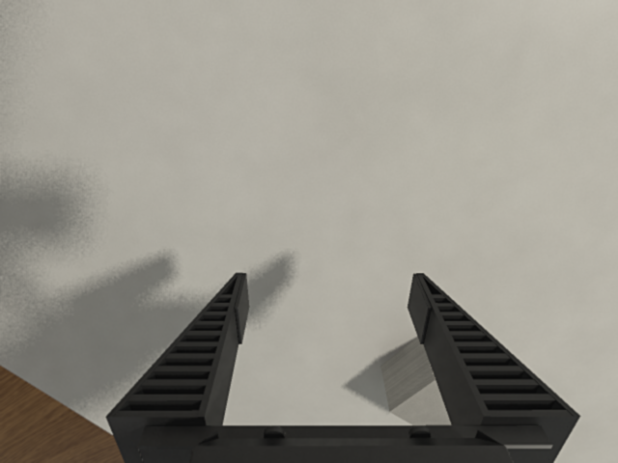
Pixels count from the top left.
1. need to line the fingers up with the block at (413, 388), which way, left or right?
Right.
2. How far is pixel (273, 279) from the end of the gripper fingers? Report lengths in metres.
0.10 m.
3. Which way, and how far, should the hand shift sideways to be centered on pixel (35, 42)? Report lengths in metres.
0.14 m left.
4. Quick sanity check: is pixel (498, 276) closer than 0.08 m to the end effector tips?
No.
5. Along the direction of approach, how far does pixel (35, 42) lie ahead of the tips? Report lengths in metres.
0.08 m.
6. if the hand moves 0.03 m straight ahead, does it still fall short of the block at (413, 388)
Yes.
